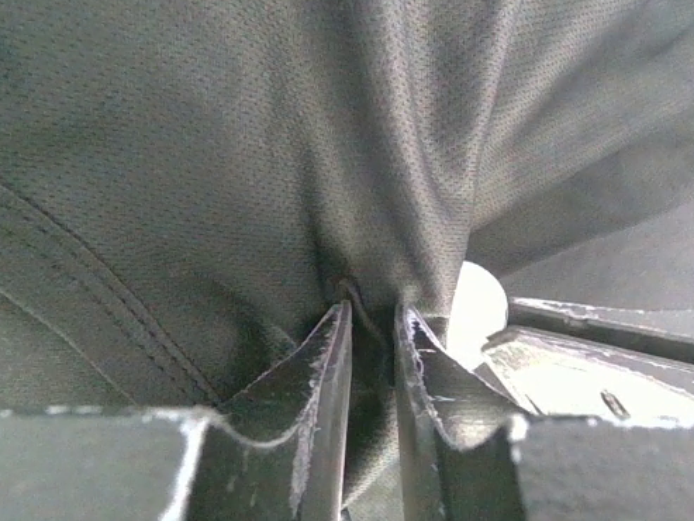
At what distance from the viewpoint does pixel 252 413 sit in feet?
0.26

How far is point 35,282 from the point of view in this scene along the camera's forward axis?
0.10 meters

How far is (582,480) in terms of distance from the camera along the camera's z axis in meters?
0.03

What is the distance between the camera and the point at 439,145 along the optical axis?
0.434 feet

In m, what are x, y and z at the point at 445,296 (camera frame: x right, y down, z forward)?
(0.027, 0.010, 0.147)

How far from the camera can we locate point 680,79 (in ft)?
0.66

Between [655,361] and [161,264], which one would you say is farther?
[655,361]

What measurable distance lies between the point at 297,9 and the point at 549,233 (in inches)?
5.10

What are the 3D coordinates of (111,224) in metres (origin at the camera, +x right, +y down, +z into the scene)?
(-0.043, -0.007, 0.102)

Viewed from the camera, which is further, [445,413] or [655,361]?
[655,361]

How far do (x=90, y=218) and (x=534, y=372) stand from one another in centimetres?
11.9

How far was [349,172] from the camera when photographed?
0.12 m

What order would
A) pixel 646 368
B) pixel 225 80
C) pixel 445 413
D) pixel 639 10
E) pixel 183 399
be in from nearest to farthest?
pixel 445 413
pixel 225 80
pixel 183 399
pixel 646 368
pixel 639 10

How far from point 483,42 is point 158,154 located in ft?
0.25

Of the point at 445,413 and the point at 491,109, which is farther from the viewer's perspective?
the point at 491,109

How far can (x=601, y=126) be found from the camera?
0.18 m

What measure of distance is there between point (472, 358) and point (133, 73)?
0.361ft

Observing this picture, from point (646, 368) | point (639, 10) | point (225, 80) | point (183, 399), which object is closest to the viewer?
point (225, 80)

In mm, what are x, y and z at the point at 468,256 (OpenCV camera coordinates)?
(38, -1, 172)

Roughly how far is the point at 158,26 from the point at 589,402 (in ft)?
0.47

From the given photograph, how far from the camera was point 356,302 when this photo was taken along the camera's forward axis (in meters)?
0.14

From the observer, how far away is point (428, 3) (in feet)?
0.39

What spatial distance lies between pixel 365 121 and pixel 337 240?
0.03 m
